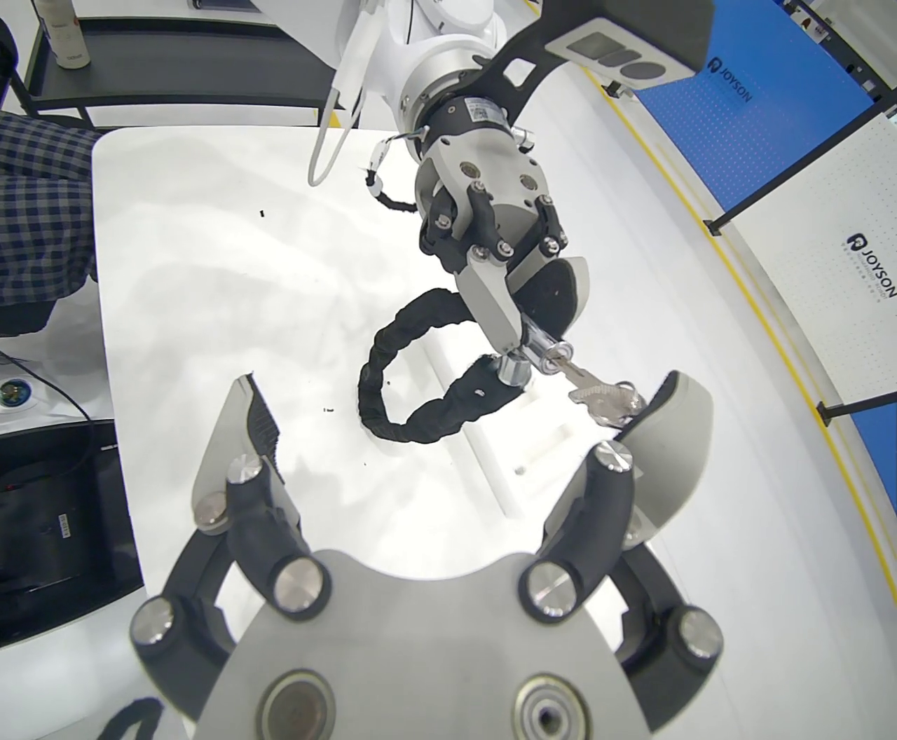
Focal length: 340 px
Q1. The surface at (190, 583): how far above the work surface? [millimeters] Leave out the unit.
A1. 323

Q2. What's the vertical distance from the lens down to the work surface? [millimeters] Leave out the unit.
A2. 423

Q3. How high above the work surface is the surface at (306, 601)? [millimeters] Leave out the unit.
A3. 353

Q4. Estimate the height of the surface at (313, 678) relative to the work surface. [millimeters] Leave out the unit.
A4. 357

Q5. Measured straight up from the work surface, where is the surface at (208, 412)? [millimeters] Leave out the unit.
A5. 0

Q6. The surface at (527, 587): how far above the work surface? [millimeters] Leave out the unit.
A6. 366

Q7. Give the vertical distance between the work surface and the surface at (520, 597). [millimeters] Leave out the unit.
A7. 365

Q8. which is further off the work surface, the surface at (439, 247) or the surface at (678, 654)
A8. surface at (678, 654)

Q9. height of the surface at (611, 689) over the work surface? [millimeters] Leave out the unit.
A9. 374

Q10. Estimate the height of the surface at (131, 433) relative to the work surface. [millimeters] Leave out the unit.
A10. 0

